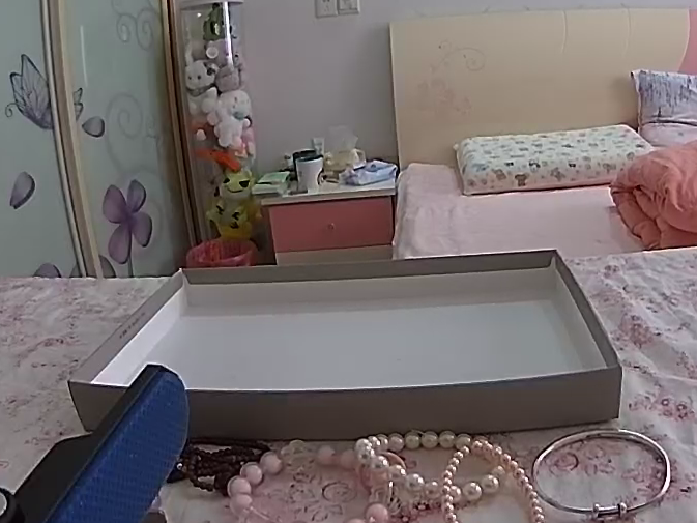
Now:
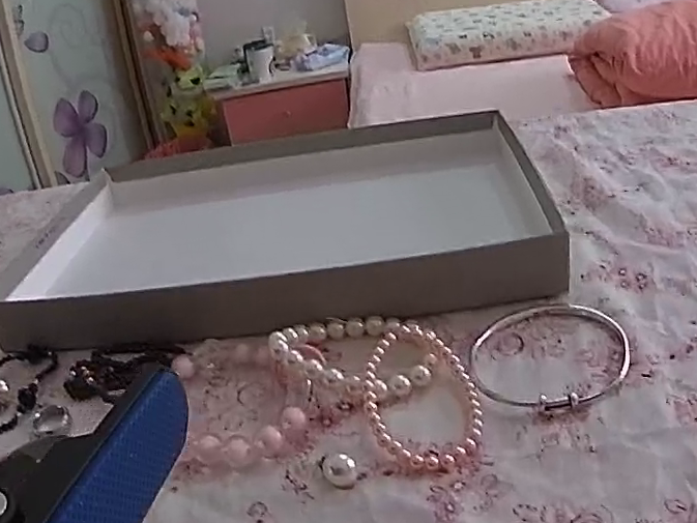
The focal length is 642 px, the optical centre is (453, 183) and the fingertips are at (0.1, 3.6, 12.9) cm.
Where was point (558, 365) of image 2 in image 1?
[608, 481]
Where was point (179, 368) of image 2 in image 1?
[267, 463]
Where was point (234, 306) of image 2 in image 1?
[313, 411]
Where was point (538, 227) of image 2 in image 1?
[592, 361]
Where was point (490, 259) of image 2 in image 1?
[550, 387]
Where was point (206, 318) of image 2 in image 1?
[286, 420]
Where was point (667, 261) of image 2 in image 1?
out of view
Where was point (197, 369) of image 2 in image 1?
[283, 466]
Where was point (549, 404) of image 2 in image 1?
[601, 512]
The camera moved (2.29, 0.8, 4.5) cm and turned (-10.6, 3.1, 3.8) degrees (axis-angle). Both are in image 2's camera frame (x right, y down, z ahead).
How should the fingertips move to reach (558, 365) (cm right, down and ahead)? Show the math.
In image 1: (608, 481)
Lens distortion: too large to triangulate
Depth by eye ≈ 26.2 cm
Right of the camera ≈ 4.5 cm
Down from the camera ≈ 7.8 cm
Offset = (right, down, depth) − fingertips = (4.5, 7.8, 26.2) − (0.1, 3.6, 12.9) = (4.4, 4.2, 13.3) cm
Between the fingers? no
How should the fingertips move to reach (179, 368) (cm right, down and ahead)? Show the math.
In image 1: (267, 463)
Lens distortion: too large to triangulate
Depth by eye ≈ 26.9 cm
Right of the camera ≈ -12.7 cm
Down from the camera ≈ 8.6 cm
Offset = (right, down, depth) − fingertips = (-12.7, 8.6, 26.9) − (0.1, 3.6, 12.9) = (-12.8, 5.0, 14.0) cm
Between the fingers? no
